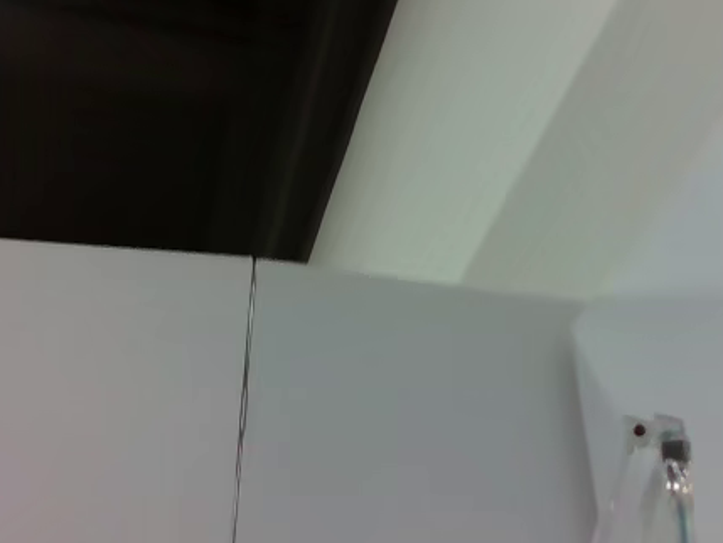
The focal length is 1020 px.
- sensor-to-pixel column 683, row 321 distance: 81 centimetres
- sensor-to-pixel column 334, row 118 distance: 286 centimetres
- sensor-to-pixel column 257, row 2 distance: 286 centimetres
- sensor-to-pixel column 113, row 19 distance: 290 centimetres
